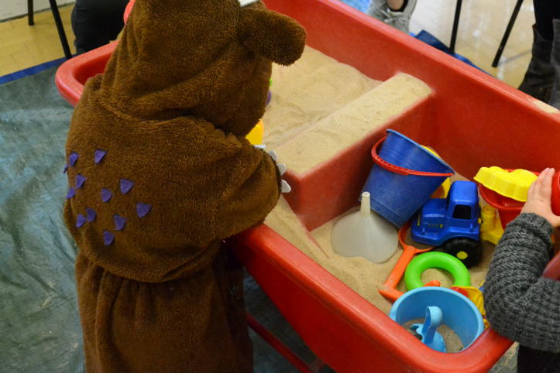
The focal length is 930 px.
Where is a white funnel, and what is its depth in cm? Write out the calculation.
Location: (365, 234)
Endpoints: (334, 225), (397, 244)
Size in pixels = √((397 − 334)² + (244 − 225)²) = 66 px
True size ≈ 12.1 cm
Distance = focal length × true size / size in pixels = 930 × 12.1 / 66 = 170.5 cm
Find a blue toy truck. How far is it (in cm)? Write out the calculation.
Location: (452, 223)
Endpoints: (451, 184), (455, 256)
Size in pixels = √((455 − 451)² + (256 − 184)²) = 72 px
True size ≈ 13.0 cm
Distance = focal length × true size / size in pixels = 930 × 13.0 / 72 = 167.9 cm
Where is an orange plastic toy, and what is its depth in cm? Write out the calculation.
Location: (401, 266)
Endpoints: (390, 299), (410, 223)
Size in pixels = √((410 − 390)² + (299 − 223)²) = 79 px
True size ≈ 14.0 cm
Distance = focal length × true size / size in pixels = 930 × 14.0 / 79 = 164.8 cm
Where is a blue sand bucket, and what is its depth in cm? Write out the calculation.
Location: (403, 177)
Endpoints: (387, 219), (416, 142)
Size in pixels = √((416 − 387)² + (219 − 142)²) = 82 px
True size ≈ 14.8 cm
Distance = focal length × true size / size in pixels = 930 × 14.8 / 82 = 167.9 cm
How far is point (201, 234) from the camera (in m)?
1.38
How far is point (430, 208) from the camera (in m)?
1.71
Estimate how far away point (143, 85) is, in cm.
133.3
